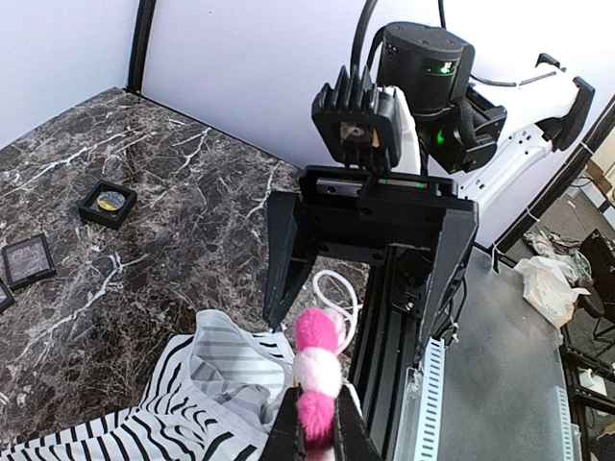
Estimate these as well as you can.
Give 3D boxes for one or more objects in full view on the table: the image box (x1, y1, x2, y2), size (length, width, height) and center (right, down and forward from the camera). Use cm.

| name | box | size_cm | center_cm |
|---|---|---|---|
| black square box | [79, 181, 136, 230] | [7.4, 6.9, 1.8] | [-29.5, -3.7, 42.8] |

